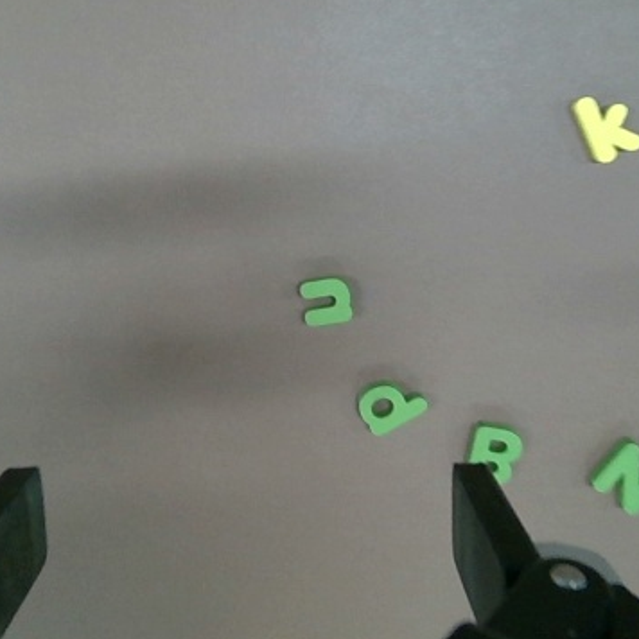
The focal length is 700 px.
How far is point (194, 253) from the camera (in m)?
0.356
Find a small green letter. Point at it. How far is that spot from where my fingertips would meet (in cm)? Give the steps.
Where the fingertips would meet: at (248, 476), depth ≈ 16.4 cm
Small green letter: at (496, 446), depth ≈ 36.5 cm
Ahead = object depth − fingertip depth = 36.5 − 16.4 = 20.1 cm
Right of the fingertips ≈ 11.7 cm
Down from the fingertips ≈ 5.7 cm
Distance = √(ahead² + right² + down²) = √(20.1² + 11.7² + 5.7²) = 23.9 cm
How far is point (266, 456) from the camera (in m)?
0.372
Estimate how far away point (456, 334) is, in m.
0.357
